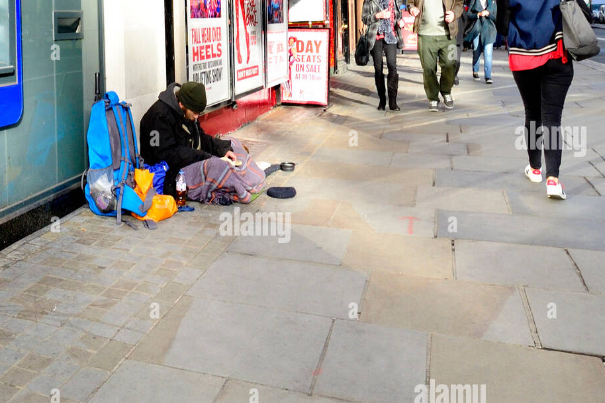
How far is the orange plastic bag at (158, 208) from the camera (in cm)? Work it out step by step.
Endpoints: (146, 211), (177, 211)
Actual size ≈ 24.7 cm
Apparent size = 177 − 146 = 31 px
Focal length ≈ 740 px
Distance = focal length × actual size ÷ apparent size = 740 × 24.7 ÷ 31 = 589.6 cm
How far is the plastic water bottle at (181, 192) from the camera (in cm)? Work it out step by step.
Endpoints: (180, 170), (180, 210)
Actual size ≈ 34.9 cm
Apparent size = 210 − 170 = 40 px
Distance = focal length × actual size ÷ apparent size = 740 × 34.9 ÷ 40 = 645.6 cm
